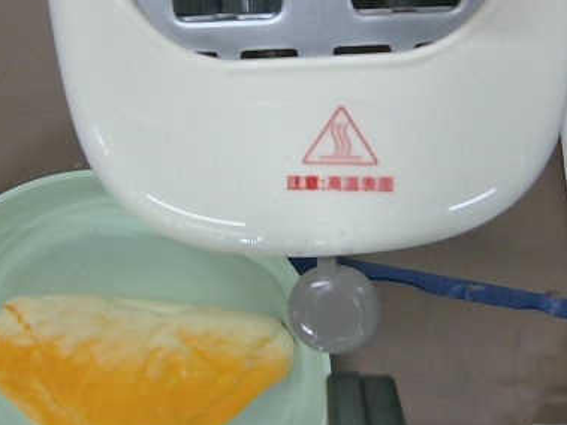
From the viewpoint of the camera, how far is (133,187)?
16.9cm

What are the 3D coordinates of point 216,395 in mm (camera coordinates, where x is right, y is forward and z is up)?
(-29, 307, -79)

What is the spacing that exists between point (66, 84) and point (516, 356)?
0.848ft

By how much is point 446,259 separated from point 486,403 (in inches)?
3.01

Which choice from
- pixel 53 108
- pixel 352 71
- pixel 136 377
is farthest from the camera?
pixel 53 108

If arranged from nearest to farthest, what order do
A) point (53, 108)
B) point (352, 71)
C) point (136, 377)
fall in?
point (352, 71)
point (136, 377)
point (53, 108)

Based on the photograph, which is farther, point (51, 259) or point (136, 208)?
point (51, 259)

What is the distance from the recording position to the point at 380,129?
15.9cm

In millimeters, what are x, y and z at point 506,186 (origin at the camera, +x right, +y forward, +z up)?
(53, 164, 6)

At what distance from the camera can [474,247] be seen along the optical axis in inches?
12.86

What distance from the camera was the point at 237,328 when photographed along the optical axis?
12.35 inches

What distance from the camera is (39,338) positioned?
308 millimetres

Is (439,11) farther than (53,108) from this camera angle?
No

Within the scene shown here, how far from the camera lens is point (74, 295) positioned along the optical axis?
32.4 cm

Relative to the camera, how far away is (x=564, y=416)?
34.3 cm

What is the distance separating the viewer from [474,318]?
33.5 cm

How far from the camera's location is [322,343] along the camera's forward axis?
0.620 ft

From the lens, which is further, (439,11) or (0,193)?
(0,193)

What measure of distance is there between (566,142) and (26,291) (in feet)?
0.857

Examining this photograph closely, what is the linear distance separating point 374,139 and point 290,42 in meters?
0.030

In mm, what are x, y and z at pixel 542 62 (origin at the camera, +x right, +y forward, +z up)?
(60, 155, 35)

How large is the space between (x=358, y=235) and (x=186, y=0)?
0.234 ft

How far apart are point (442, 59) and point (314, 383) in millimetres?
213
